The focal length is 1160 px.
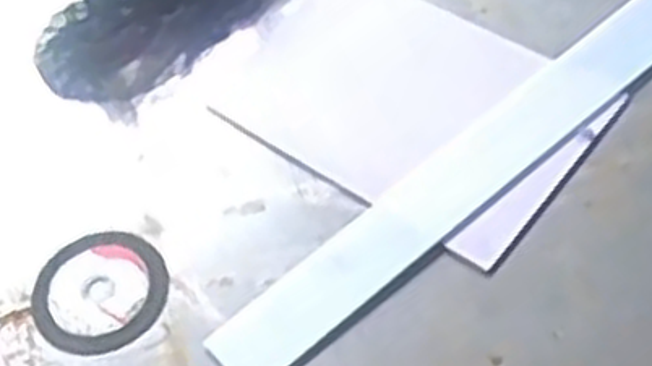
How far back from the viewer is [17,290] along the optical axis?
769 mm

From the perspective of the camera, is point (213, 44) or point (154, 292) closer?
point (154, 292)

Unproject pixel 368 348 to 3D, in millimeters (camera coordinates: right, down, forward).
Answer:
(26, 101, 715)

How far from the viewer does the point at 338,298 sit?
738 mm

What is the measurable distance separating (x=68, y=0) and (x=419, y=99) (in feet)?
0.97

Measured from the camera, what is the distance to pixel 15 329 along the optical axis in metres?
0.76

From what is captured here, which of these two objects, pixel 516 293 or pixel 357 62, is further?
pixel 357 62

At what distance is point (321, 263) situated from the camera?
757 mm

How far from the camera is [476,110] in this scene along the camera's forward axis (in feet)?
2.68

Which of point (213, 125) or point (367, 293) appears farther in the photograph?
point (213, 125)

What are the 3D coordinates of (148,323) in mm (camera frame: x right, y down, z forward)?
(-114, 90, 749)

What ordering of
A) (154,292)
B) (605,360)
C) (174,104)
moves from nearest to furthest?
(605,360) → (154,292) → (174,104)

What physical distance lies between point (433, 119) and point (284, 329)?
0.20 m

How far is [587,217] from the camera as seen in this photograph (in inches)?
29.62

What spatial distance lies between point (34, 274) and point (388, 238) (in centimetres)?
23.7

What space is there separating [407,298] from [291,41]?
0.843 ft

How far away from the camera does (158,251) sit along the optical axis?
0.78 m

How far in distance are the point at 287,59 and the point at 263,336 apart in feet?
0.81

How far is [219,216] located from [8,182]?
0.16m

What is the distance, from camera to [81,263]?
2.554 ft

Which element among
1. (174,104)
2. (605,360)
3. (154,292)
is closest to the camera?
(605,360)

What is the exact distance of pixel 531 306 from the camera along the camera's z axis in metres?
0.72

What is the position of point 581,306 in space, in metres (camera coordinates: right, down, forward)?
(0.157, 0.076, 0.717)
